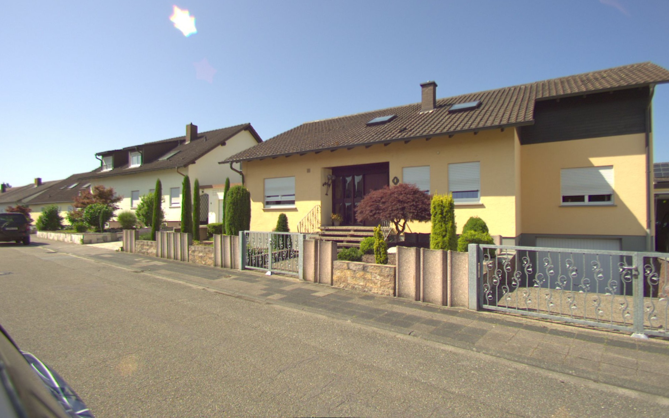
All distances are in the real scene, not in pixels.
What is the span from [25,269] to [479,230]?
12041 mm

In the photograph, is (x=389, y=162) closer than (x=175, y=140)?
Yes

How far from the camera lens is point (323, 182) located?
14.1 m

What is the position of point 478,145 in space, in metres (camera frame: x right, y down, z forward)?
(4.64, -1.88, 10.81)

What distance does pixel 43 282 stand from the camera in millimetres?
7661

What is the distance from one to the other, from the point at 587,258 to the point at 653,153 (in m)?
3.78

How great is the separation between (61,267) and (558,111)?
16879 mm

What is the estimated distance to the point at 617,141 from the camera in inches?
450

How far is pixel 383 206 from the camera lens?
954cm

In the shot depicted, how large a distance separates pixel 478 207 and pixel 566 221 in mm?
3941

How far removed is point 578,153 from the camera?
11998 millimetres

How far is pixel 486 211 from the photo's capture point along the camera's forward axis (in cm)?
1064

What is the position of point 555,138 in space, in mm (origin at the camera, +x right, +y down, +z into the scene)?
(8053, -2408, 12364)

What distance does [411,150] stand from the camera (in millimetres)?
11907

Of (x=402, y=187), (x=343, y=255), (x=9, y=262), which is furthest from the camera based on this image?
(x=9, y=262)

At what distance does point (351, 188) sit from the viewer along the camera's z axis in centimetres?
1406

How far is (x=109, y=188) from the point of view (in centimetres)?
2931

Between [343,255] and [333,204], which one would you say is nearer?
[343,255]

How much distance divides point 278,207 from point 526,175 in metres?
9.75

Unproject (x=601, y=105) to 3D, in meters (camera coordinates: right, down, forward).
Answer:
(9.12, -3.34, 11.63)

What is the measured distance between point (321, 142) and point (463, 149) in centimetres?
507

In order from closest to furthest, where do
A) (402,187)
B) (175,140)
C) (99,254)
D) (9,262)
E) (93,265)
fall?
1. (402,187)
2. (93,265)
3. (9,262)
4. (99,254)
5. (175,140)
